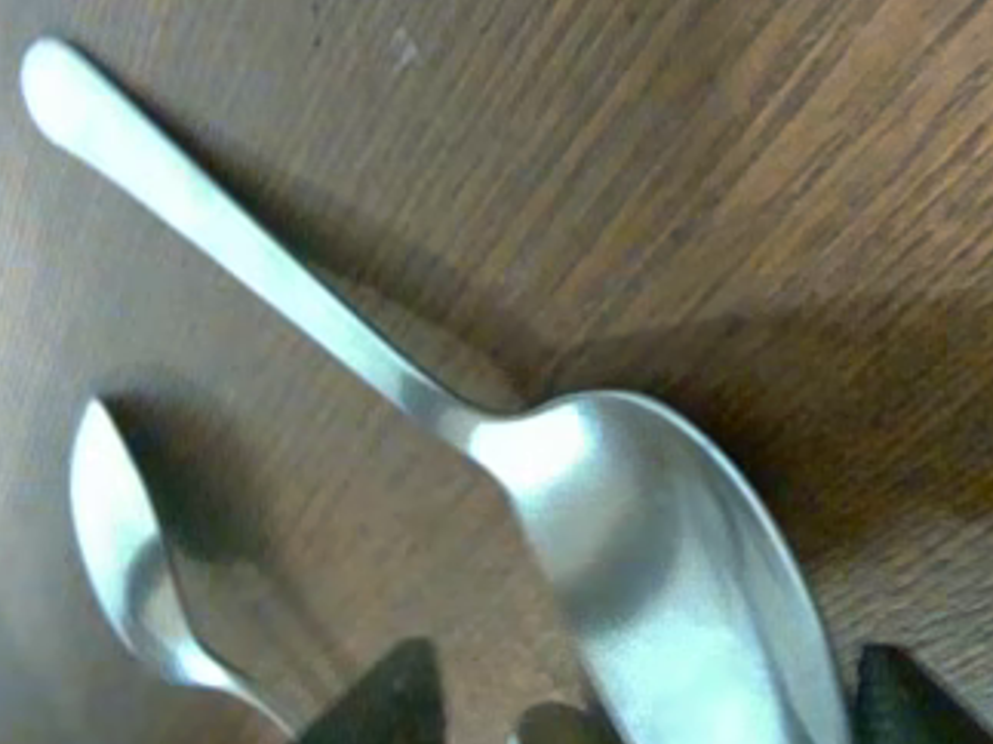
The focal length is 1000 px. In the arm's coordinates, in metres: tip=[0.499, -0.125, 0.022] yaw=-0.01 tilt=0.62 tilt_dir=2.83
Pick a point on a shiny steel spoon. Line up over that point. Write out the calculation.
Shiny steel spoon: pixel (121, 545)
Where the gripper would land: (758, 588)
Gap right in the picture ≈ -0.129 m
Gap up in the picture ≈ -0.029 m (measured parallel to the ground, though from here the point appears above the landing spot)
Picture right, in the arm's axes = (cos(yaw), sin(yaw)) = (cos(-0.01), sin(-0.01)) = (1.000, -0.010)
Picture up, in the arm's axes = (-sin(yaw), cos(yaw)) = (0.010, 1.000)
Move = gap right × picture right + gap up × picture up = -0.129 × (1.000, -0.010) + (-0.029) × (0.010, 1.000) = (-0.129, -0.028) m
Goal = tip + move = (0.499, -0.125) + (-0.129, -0.028) = (0.370, -0.153) m
Distance to move = √((-0.129)² + (-0.028)²) = 0.132 m
Lined up before the move (within 0.02 m)? 0.132 ≥ 0.02, so no
